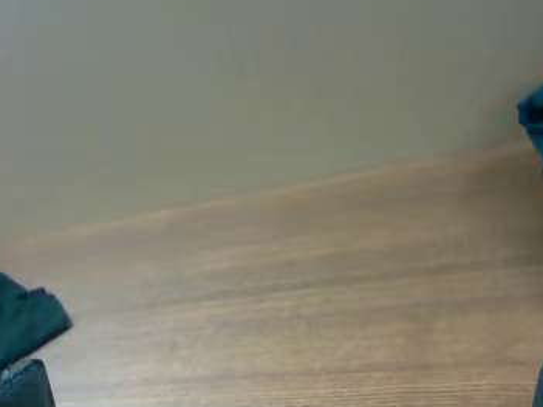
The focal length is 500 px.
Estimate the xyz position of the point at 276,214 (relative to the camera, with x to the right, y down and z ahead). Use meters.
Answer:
(0.007, 0.013, 0.592)

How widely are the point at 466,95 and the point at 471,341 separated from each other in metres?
0.32

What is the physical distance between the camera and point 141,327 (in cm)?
47.6

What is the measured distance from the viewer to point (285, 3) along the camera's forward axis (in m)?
0.54

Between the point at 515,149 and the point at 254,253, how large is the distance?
31.1 centimetres

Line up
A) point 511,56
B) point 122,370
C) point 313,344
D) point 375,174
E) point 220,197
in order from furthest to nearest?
point 220,197 > point 375,174 > point 511,56 > point 122,370 > point 313,344

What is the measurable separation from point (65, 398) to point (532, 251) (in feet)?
1.30

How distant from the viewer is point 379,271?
0.43m

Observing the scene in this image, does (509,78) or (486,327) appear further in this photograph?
(509,78)

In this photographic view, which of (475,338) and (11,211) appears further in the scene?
(11,211)

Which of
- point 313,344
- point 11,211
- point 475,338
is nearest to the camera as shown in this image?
point 475,338

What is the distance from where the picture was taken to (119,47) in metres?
0.61

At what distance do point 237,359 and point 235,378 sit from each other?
0.02 meters

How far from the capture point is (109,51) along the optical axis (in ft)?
2.03

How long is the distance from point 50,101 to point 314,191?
0.37 meters

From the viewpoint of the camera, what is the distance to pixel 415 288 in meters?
0.39

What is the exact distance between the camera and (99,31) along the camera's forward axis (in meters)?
0.61

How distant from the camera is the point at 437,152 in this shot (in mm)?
585

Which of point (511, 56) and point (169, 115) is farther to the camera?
point (169, 115)

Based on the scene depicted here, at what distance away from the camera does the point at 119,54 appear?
61.8 centimetres

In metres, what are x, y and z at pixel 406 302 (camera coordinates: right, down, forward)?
(0.105, 0.077, 0.383)

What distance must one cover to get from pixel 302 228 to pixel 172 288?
14.9 cm

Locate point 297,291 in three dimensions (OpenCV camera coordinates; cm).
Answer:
(2.4, 7.8, 44.2)
